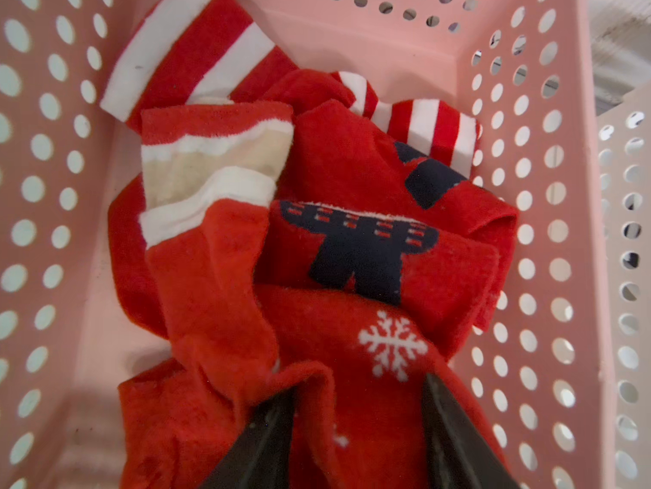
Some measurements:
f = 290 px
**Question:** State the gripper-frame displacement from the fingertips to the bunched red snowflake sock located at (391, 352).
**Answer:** In the end effector's own frame, reaching the bunched red snowflake sock located at (391, 352) takes a move of 10 mm to the right, 17 mm up and 0 mm back.

